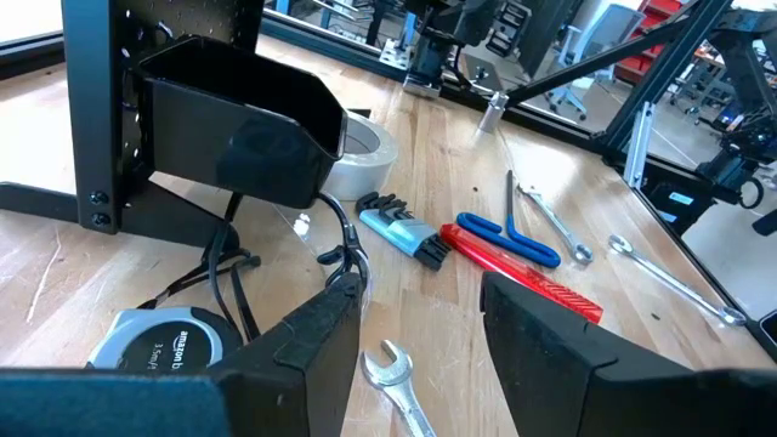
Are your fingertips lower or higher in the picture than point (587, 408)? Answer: higher
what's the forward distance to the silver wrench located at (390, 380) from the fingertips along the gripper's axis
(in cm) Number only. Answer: 7.7
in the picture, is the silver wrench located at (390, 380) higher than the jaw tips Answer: no
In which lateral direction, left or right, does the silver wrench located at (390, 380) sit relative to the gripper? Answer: left
